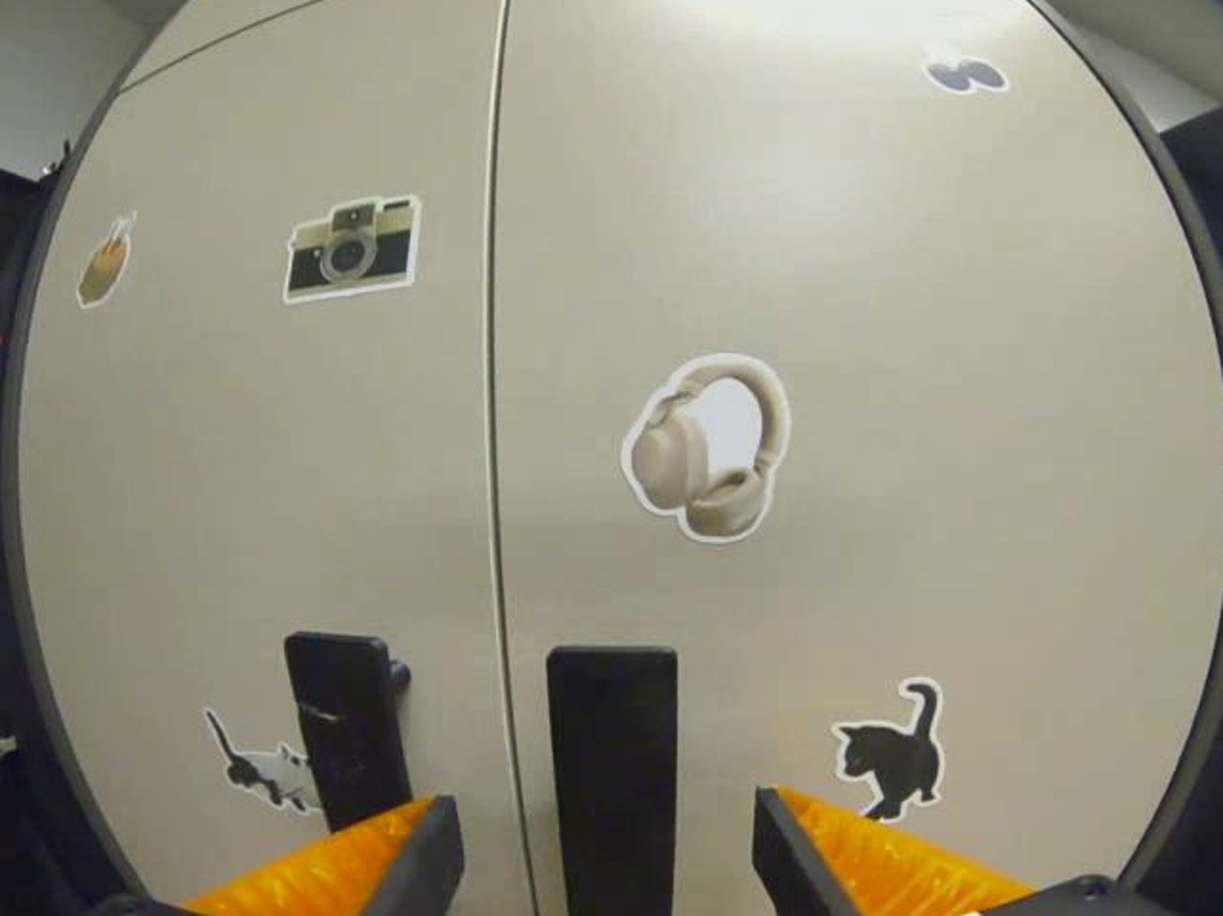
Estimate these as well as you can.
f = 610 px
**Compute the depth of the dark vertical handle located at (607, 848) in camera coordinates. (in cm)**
Roughly 14.4 cm.

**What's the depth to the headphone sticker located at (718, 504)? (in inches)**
About 6.0 in from the camera.

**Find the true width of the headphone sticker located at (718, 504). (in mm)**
39 mm or so.

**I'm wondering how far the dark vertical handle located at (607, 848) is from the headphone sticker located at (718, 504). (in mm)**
roughly 109 mm

